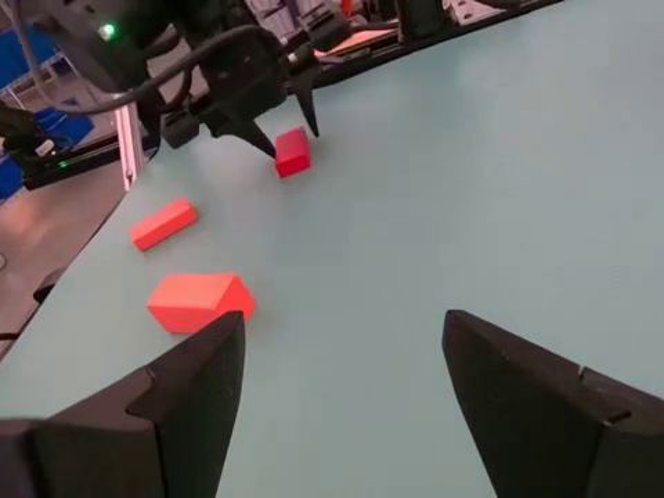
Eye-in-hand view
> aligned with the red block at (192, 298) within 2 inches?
No.
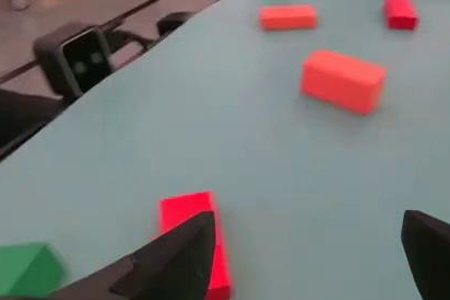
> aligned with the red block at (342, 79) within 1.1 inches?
No.
